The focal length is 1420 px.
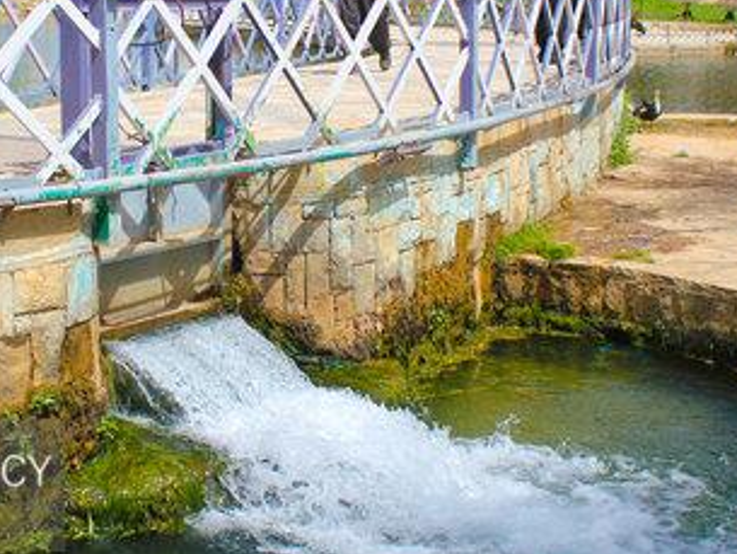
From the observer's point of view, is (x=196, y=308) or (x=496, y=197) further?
(x=496, y=197)

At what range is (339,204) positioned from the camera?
9.08m

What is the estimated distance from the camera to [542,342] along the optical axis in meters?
10.4

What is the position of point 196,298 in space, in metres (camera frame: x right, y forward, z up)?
(-1.08, 8.90, -0.14)

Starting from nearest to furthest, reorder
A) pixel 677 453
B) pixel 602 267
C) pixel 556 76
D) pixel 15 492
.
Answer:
1. pixel 15 492
2. pixel 677 453
3. pixel 602 267
4. pixel 556 76

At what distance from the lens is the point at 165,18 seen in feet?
22.4

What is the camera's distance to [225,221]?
8.96 metres

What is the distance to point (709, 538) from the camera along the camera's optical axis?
716 centimetres

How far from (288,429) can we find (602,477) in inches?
68.2

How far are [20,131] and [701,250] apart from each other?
16.6 ft

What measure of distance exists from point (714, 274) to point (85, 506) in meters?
5.03

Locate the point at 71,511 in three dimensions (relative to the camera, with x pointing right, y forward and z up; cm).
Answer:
(-145, 694, -114)

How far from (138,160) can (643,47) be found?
46.1 metres

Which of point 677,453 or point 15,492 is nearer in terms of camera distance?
point 15,492

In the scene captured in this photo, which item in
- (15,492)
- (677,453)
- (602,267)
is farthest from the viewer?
(602,267)

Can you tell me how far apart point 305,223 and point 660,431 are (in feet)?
8.24

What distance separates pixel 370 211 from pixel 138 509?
9.82 ft

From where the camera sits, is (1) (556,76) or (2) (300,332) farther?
(1) (556,76)

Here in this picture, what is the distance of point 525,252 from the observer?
10.8 m

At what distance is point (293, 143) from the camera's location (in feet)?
26.6

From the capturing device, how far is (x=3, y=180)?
657 cm

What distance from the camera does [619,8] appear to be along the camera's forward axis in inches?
595

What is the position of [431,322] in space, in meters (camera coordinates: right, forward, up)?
(0.43, 9.98, -0.32)
